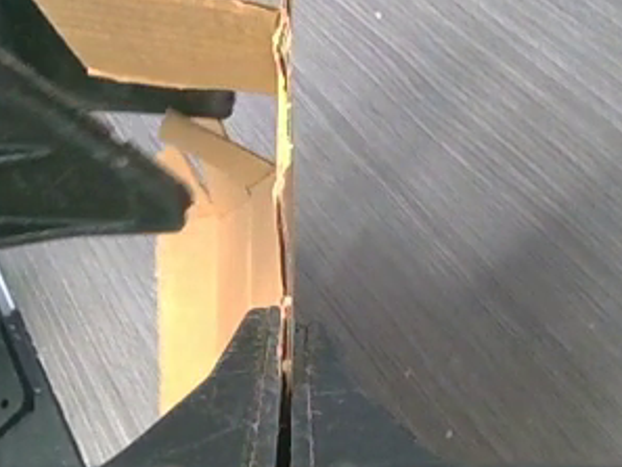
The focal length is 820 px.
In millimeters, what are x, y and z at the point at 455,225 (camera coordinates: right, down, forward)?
(71, -4, 402)

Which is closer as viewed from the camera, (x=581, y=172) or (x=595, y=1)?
(x=581, y=172)

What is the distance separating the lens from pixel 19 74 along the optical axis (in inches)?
7.23

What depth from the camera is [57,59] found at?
0.805 feet

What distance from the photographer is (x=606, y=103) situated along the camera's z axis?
0.39 metres

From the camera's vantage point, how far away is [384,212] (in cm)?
42.2

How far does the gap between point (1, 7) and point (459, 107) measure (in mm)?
252

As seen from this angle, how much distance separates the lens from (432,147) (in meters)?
0.42

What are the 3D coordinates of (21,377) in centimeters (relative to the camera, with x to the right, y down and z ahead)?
(-17.2, 8.6, 48.6)

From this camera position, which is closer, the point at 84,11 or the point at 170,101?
the point at 84,11

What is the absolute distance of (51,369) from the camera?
1.589ft

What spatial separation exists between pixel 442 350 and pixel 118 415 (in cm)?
18.7

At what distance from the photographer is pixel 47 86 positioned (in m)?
0.19

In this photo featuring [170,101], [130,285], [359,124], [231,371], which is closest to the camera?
[231,371]

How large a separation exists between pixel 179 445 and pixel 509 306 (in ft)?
1.01

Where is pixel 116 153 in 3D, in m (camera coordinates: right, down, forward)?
(-0.045, -0.019, 0.191)

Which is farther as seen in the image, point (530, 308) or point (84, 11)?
point (530, 308)

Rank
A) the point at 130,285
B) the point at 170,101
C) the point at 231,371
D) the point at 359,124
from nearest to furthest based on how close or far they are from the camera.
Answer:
1. the point at 231,371
2. the point at 170,101
3. the point at 359,124
4. the point at 130,285

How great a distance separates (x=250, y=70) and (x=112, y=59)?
0.083 feet

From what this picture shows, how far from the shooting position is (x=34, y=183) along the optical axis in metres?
0.20

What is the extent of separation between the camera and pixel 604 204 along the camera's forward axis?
0.37 meters

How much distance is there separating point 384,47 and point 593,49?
0.11 metres

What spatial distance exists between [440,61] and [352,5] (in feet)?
0.25
